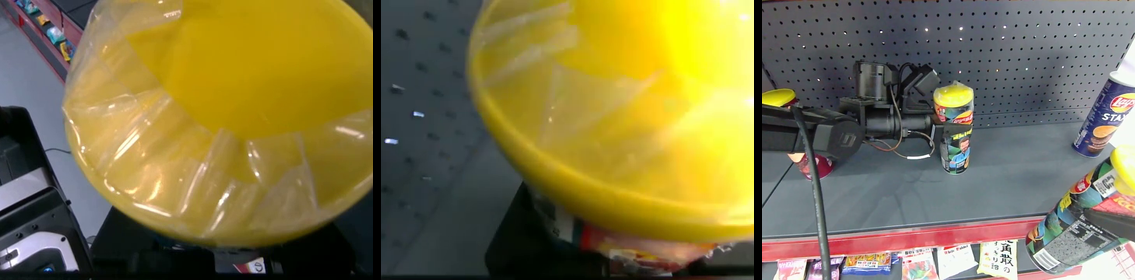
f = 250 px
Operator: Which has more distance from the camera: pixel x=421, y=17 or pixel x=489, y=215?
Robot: pixel x=489, y=215
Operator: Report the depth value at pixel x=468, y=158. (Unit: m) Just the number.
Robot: 0.261
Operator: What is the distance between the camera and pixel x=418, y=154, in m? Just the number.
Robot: 0.213
